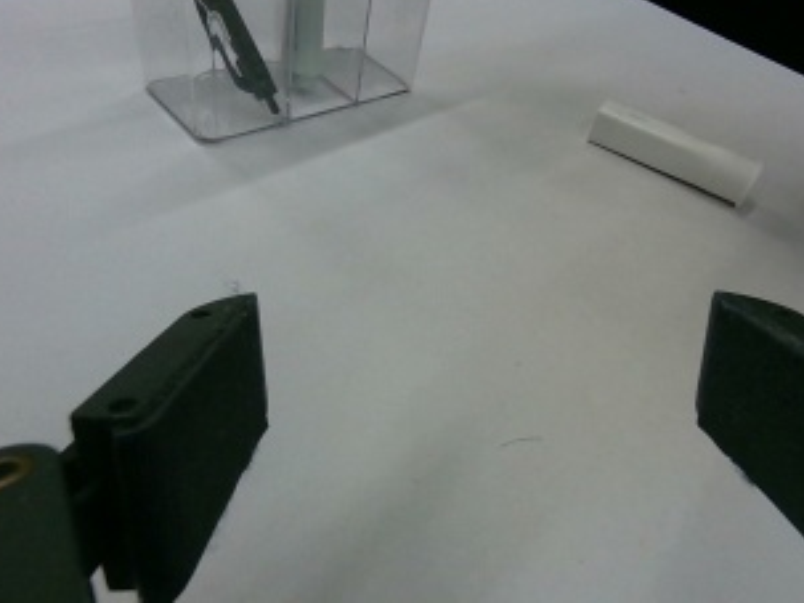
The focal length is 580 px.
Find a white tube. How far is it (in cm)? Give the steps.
Position in the image: (704, 166)
Opposite edges: (598, 119), (751, 186)
Size in the image = sqrt((751 - 598)**2 + (186 - 119)**2) = 167 px
Real size ~ 8.6 cm
Depth = focal length * real size / size in the image = 580 * 8.6 / 167 = 29.9 cm
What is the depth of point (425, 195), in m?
0.260
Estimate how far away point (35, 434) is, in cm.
15.0
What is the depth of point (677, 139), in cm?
30.4
